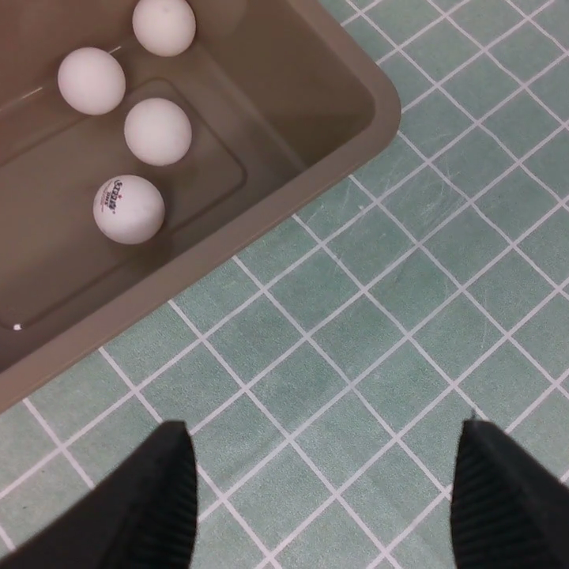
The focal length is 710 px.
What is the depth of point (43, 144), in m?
0.45
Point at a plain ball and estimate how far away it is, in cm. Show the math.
Pixel: (92, 77)
Opposite edges: (69, 103), (114, 58)
Size in the image = sqrt((114 - 69)**2 + (103 - 58)**2) = 64 px
Physical size ~ 4.0 cm
Distance from the camera = focal length * physical size / size in the image = 710 * 4.0 / 64 = 44.4 cm
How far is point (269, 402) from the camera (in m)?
0.40
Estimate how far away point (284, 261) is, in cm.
43.6
